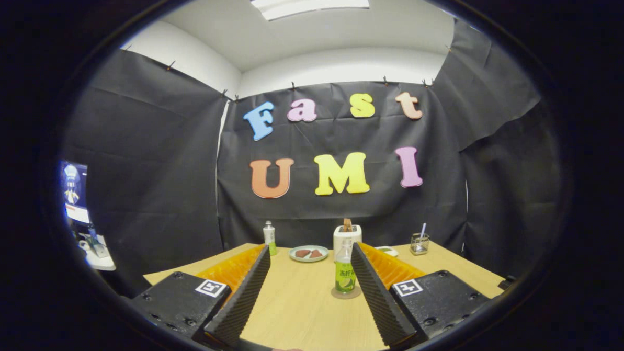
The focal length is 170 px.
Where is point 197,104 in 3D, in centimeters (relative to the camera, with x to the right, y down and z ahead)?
(-83.9, -60.8, 91.5)

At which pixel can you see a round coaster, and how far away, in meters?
[355,294], 0.344 meters

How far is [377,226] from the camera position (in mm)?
904

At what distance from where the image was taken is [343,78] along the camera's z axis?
123.6 centimetres

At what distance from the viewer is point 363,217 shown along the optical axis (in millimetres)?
927

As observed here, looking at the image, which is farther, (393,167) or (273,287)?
(393,167)

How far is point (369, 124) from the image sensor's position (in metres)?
1.055

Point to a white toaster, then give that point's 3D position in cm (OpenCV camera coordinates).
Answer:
(347, 234), at (14.4, 27.4, 63.5)

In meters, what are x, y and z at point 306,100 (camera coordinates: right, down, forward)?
(-0.045, -0.663, 1.183)

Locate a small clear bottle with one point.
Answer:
(345, 272)

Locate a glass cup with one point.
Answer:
(419, 244)

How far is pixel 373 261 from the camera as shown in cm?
10.6

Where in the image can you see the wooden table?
[297, 312]

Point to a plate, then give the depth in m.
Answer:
(308, 253), 0.733 m

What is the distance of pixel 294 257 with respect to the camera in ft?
2.201

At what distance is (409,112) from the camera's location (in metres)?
1.015

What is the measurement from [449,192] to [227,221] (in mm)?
1536

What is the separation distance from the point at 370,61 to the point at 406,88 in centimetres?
56.4

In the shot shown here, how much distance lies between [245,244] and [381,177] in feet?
3.226

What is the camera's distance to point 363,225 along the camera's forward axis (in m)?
0.918

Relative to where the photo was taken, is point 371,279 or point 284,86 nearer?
point 371,279

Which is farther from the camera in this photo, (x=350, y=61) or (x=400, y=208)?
(x=350, y=61)

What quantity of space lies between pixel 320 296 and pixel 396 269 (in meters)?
0.412
